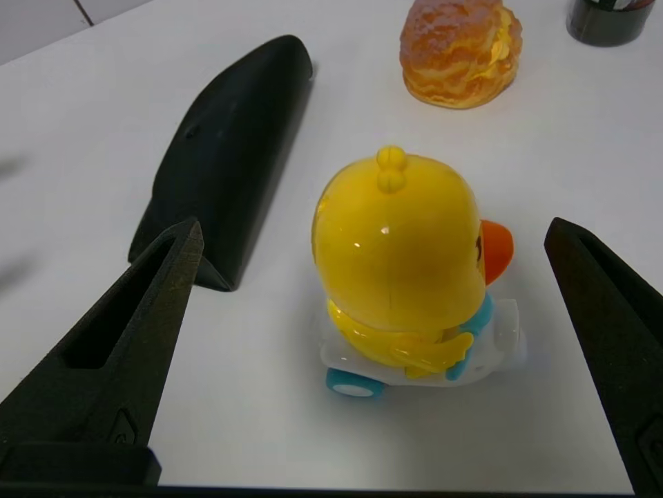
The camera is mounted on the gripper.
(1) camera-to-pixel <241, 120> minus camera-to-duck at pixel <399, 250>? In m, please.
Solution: around 0.140 meters
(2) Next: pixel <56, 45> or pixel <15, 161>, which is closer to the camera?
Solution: pixel <15, 161>
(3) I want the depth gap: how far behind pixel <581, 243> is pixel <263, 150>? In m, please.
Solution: around 0.156 meters
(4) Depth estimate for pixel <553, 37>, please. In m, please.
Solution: around 0.337 meters
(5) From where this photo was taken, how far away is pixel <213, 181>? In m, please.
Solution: around 0.237 meters
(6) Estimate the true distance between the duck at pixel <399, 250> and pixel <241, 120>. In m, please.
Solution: around 0.173 meters
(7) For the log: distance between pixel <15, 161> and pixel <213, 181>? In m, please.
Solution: around 0.199 meters
